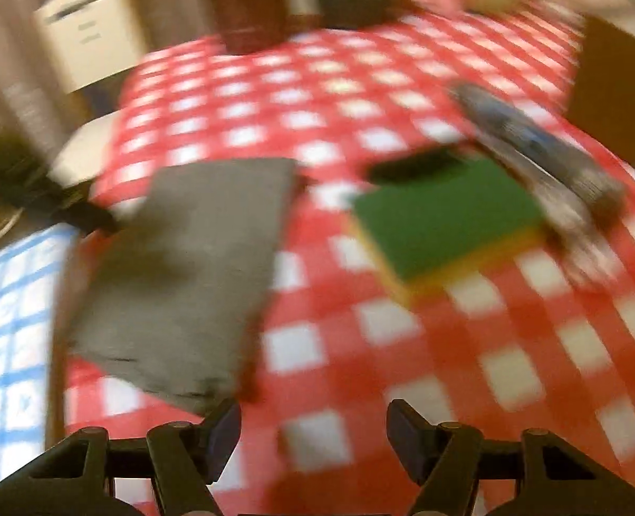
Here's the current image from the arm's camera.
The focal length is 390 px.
- Which has the larger distance to the camera, the spot at pixel 144,425 or the spot at pixel 180,490?
- The spot at pixel 144,425 is further away.
- what depth is the spot at pixel 521,461 at
- About 0.070 meters from the camera.
- Need depth of the spot at pixel 482,101 from the camera.
- 0.237 meters from the camera.
- Can you estimate how far the spot at pixel 144,425 is from the spot at pixel 180,490?
- roughly 0.148 meters
- How far does the spot at pixel 598,435 lie from the point of view of this shot?
- It's roughly 0.150 meters from the lens.
- Is distance camera to the spot at pixel 446,244 smaller than 0.13 meters? Write 1 for yes and 0 for no.
- 0
- Can you estimate how far the spot at pixel 446,244 is from the spot at pixel 521,461?
- approx 0.141 meters
